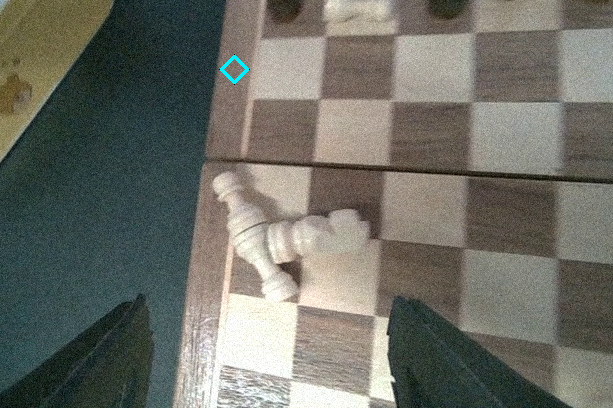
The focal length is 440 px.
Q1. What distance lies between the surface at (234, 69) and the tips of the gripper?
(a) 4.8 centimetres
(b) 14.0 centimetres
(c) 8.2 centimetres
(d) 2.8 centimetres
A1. (b)

